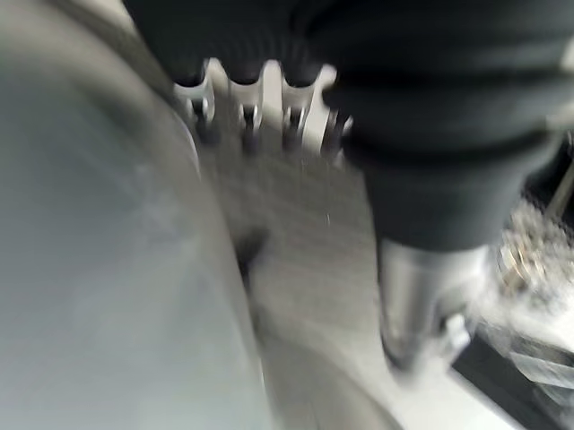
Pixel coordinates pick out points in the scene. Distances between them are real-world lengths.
I'm wondering how far the point at (166, 266) is from the point at (17, 96). Tell me briefly.
Answer: About 0.072 m, straight-line.
I'm wondering how far the point at (112, 119) is from the point at (127, 89). Tell me briefly.
Answer: About 0.021 m, straight-line.
I'm wondering how far the point at (511, 194) is from the point at (97, 342). Tell me briefly.
Answer: About 0.110 m, straight-line.
Which lies at the greater depth: the point at (58, 189) or the point at (166, 266)? Tell me briefly.
Answer: The point at (166, 266), I'd say.
How far away from the viewer does the point at (127, 89) sit? Tell me briefly.
Answer: Looks like 0.123 m.
